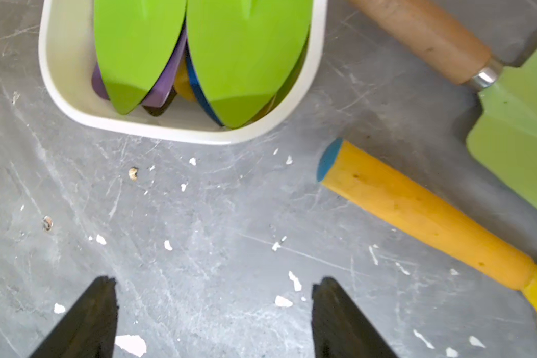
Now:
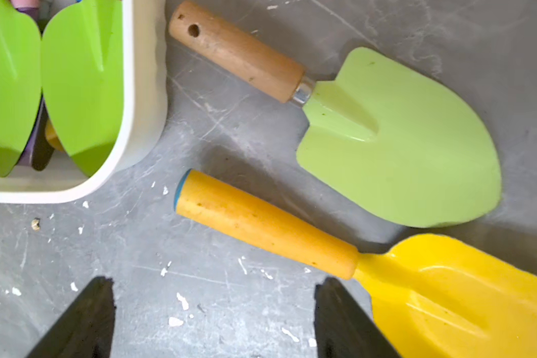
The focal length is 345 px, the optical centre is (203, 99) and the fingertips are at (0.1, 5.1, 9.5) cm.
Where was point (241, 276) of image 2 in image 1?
[370, 266]
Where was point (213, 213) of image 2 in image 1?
[371, 188]
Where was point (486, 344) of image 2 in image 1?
out of view
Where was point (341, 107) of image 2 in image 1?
[526, 98]
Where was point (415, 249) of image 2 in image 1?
out of view
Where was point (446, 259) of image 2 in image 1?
out of view
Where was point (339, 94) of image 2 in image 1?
[524, 83]
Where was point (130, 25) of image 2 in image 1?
out of view
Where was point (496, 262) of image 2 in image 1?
out of view
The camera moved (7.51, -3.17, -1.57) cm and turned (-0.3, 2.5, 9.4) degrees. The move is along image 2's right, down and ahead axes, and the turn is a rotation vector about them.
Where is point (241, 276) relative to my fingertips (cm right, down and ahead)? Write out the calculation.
Match in image 1: (370, 266)
Lens distortion: small
Corrected for the turn = (370, 266) rotated by (0.3, -2.5, -9.4) degrees = (376, 233)
Disparity in x = 376 - 241 = 135 px
Pixels from centre = 376 - 203 = 173 px
Depth = (focal length * move right - pixels from centre * move ahead) / disparity = (345 * 7.51 - 173 * (-1.57)) / 135 = (2590.95 - (-271.61)) / 135 = 2862.56 / 135 = 21.2 cm
Right of the camera ~ 2.3 cm
Down from the camera ~ 10.2 cm
From the fingertips = (right, down, depth) - fingertips = (2.3, 10.2, 21.2) - (0.1, 5.1, 9.5) = (2.2, 5.1, 11.7) cm
Is that point where the fingertips would close? no
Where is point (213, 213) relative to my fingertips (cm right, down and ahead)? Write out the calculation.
Match in image 1: (371, 188)
Lens distortion: small
Corrected for the turn = (371, 188) rotated by (0.3, -2.5, -9.4) degrees = (364, 157)
Disparity in x = 364 - 213 = 151 px
Pixels from centre = 364 - 203 = 161 px
Depth = (focal length * move right - pixels from centre * move ahead) / disparity = (345 * 7.51 - 161 * (-1.57)) / 151 = (2590.95 - (-252.77)) / 151 = 2843.72 / 151 = 18.8 cm
Right of the camera ~ 0.6 cm
Down from the camera ~ 5.8 cm
From the fingertips = (right, down, depth) - fingertips = (0.6, 5.8, 18.8) - (0.1, 5.1, 9.5) = (0.5, 0.7, 9.3) cm
Is that point where the fingertips would close? no
